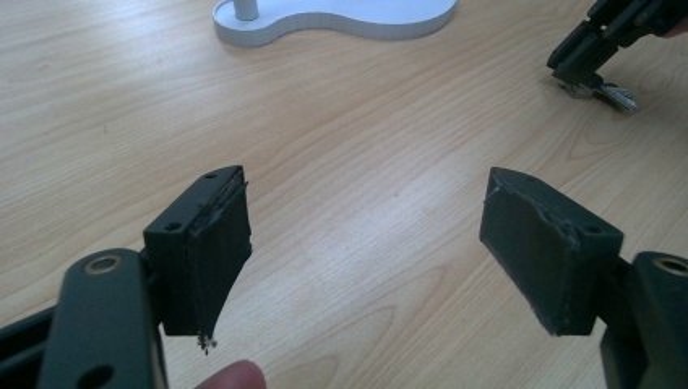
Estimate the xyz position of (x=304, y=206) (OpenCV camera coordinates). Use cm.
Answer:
(-2.5, 0.7, 21.9)

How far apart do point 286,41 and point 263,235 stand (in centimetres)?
19.1

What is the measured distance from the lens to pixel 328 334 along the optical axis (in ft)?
0.588

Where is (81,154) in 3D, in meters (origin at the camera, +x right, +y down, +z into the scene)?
(-0.171, -0.026, 0.228)

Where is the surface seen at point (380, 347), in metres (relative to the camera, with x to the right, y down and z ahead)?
(0.018, 0.077, 0.178)

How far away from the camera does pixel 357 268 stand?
200 millimetres

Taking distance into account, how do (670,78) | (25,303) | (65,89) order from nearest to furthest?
(25,303)
(65,89)
(670,78)

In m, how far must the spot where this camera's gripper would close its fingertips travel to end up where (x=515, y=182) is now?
0.043

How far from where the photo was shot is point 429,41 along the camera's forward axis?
33.0 centimetres

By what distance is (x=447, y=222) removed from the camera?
0.726ft

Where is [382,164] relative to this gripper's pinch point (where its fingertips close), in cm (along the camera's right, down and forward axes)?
(2.1, -1.6, 13.5)

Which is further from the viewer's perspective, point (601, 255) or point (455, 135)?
point (455, 135)

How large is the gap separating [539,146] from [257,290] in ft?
0.743

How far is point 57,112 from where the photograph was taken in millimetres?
246

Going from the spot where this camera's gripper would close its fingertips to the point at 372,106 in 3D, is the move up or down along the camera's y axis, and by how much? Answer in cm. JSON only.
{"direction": "up", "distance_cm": 6.4}

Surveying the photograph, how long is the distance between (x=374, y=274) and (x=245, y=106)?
6.21 inches

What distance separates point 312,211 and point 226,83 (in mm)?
135

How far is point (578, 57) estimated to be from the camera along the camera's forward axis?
28.0cm

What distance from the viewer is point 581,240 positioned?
0.232ft

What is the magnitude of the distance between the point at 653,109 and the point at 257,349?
366 mm

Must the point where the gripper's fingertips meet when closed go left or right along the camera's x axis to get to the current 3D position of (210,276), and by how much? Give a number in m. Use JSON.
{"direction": "left", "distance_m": 0.036}

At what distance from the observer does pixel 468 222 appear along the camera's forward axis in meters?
0.223

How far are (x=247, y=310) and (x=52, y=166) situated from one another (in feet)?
0.527

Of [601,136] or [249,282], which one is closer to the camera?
[249,282]

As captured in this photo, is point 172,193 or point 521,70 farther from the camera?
point 521,70

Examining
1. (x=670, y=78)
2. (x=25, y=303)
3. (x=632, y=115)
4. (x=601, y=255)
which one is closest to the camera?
(x=601, y=255)

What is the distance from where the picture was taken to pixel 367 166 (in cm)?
24.1
